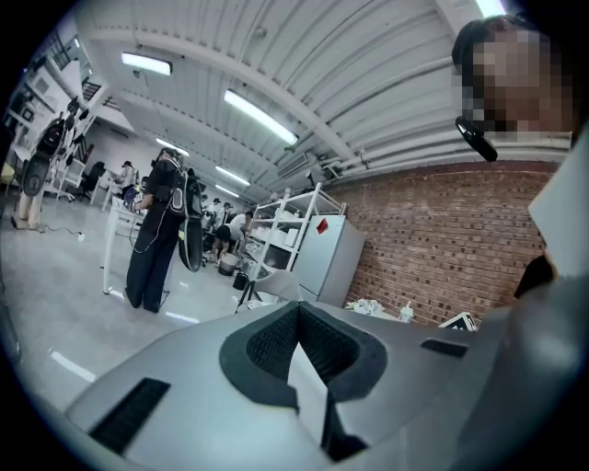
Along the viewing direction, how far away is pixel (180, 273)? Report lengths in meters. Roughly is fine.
1.76
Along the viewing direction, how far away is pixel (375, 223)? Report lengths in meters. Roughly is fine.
1.70
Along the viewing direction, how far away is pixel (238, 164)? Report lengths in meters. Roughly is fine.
3.88
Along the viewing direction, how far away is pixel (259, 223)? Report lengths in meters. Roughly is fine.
3.66
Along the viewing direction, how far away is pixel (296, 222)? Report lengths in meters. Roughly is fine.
1.97
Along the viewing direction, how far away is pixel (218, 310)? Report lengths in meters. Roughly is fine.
1.41
